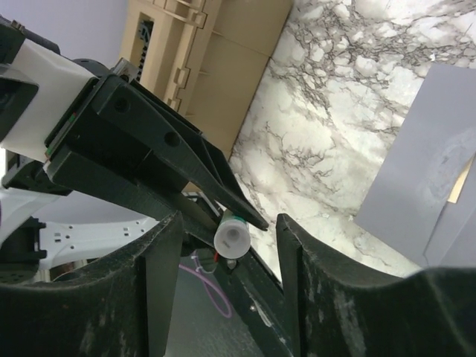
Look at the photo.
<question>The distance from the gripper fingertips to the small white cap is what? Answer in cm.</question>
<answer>About 2 cm</answer>
